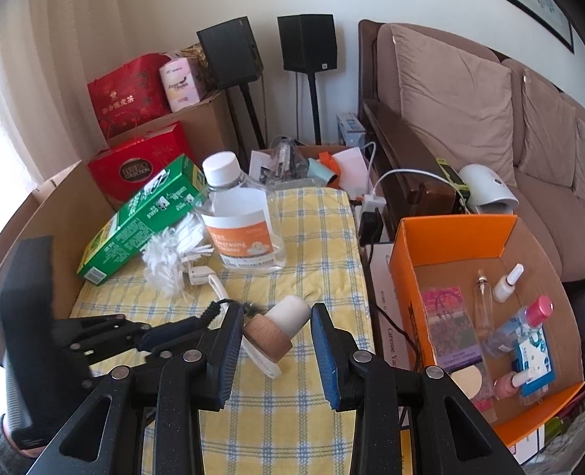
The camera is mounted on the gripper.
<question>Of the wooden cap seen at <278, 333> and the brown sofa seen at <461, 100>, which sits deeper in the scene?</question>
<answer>The brown sofa.</answer>
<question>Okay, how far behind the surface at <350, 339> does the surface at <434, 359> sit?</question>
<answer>81 mm.</answer>
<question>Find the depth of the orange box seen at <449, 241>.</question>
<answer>313 mm.</answer>
